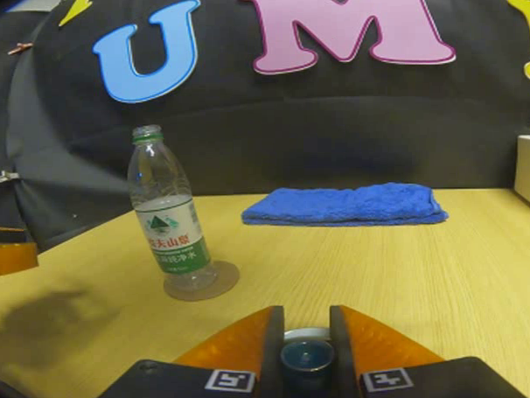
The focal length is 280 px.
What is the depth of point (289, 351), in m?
0.104
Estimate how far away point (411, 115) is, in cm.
49.4
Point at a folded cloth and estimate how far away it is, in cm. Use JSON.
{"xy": [345, 204], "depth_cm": 51.6}
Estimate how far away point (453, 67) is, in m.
0.419
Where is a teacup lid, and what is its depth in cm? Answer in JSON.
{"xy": [308, 356], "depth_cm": 10.2}
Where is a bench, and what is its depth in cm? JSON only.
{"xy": [487, 280], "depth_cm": 25.6}
